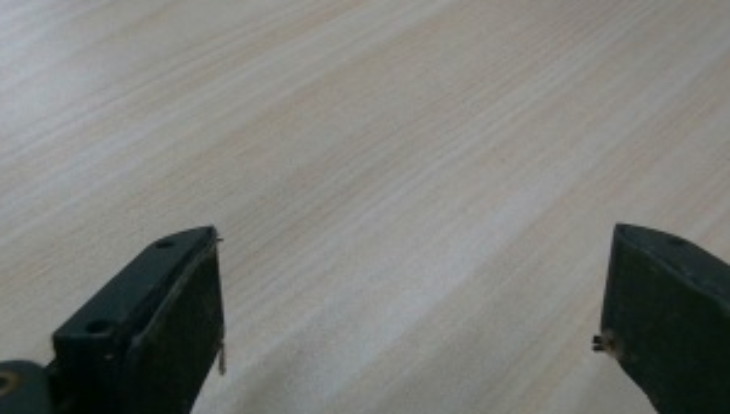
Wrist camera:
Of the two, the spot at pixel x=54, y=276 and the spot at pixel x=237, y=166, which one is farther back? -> The spot at pixel x=237, y=166
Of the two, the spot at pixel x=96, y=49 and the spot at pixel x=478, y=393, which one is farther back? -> The spot at pixel x=96, y=49
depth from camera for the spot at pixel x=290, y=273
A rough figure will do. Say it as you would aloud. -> One hundred thirty-five millimetres
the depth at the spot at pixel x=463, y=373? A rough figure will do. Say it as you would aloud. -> One hundred twenty-two millimetres
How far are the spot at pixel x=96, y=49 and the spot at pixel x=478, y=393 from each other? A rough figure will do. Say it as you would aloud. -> One hundred sixty-two millimetres
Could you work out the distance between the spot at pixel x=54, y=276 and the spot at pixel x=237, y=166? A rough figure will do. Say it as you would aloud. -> Fifty-four millimetres
